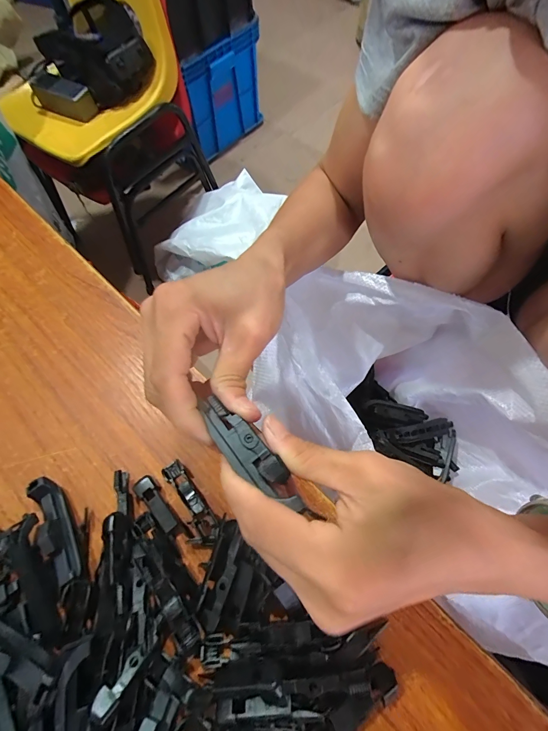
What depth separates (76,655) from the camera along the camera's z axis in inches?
6.93

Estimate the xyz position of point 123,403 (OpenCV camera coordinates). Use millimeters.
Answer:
(-119, 30, 264)

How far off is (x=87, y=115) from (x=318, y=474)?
3.293 ft

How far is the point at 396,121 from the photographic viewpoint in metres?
0.181

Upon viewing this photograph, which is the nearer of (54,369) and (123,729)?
(123,729)

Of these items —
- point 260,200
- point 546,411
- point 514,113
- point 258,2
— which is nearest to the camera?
point 514,113

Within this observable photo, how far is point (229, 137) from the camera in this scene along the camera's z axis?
50.16 inches

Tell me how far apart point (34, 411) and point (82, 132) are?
78.1 cm

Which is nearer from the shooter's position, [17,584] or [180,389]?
[180,389]

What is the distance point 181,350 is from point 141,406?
0.417ft

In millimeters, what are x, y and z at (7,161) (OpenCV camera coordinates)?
(-591, -453, 742)

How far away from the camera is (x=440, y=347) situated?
37.1cm

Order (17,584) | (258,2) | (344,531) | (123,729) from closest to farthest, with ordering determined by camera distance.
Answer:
1. (344,531)
2. (123,729)
3. (17,584)
4. (258,2)

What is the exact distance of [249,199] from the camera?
2.971 ft

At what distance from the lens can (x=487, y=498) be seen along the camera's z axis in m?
0.357

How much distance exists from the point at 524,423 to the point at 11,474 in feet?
1.305

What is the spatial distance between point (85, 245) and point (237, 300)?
1.147 m

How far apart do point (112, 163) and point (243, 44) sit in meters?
0.815

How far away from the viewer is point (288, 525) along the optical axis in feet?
0.428

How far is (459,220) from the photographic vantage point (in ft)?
0.658

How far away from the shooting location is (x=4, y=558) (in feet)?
0.725

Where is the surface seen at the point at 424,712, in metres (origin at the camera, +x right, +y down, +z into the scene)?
(0.084, 0.195, 0.188)

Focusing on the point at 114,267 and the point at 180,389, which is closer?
the point at 180,389
